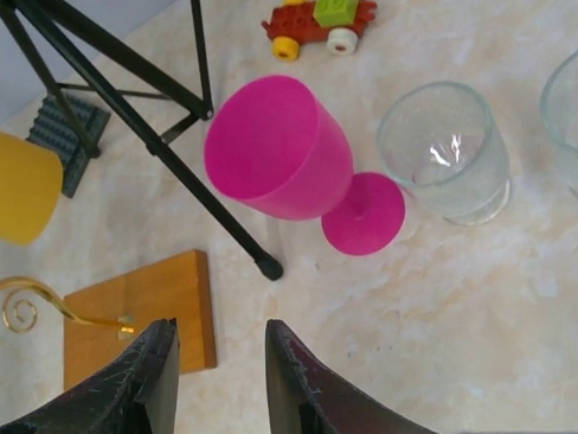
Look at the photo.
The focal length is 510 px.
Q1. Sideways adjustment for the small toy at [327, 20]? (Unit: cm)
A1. It's 9.1 cm right.

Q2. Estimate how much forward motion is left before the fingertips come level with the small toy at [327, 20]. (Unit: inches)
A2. Around 15.0 in to go.

